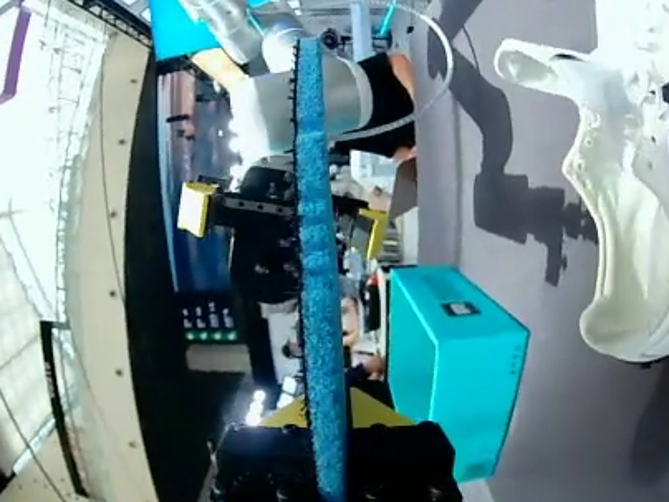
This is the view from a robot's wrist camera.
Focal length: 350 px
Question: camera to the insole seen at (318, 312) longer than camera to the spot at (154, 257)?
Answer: no

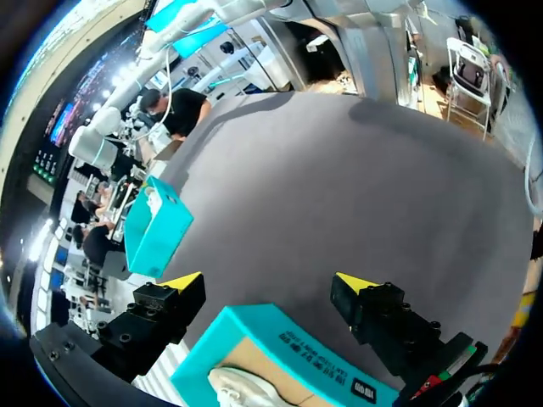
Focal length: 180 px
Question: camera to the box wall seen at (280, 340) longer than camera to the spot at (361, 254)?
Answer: no

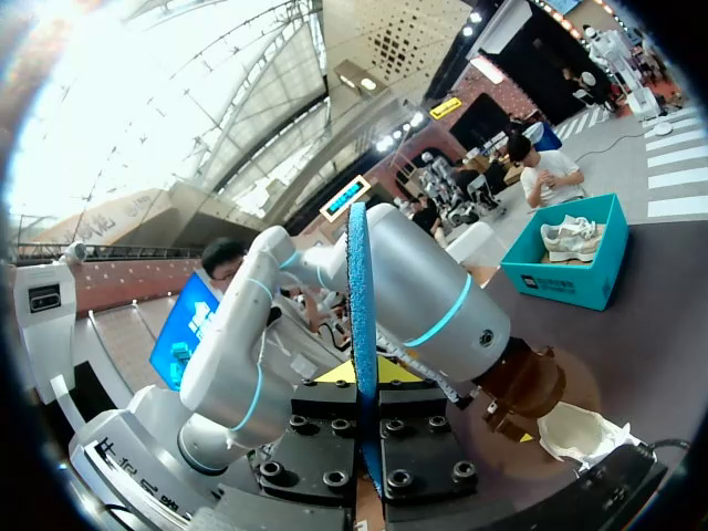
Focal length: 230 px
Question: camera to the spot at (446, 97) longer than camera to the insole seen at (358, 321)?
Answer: yes

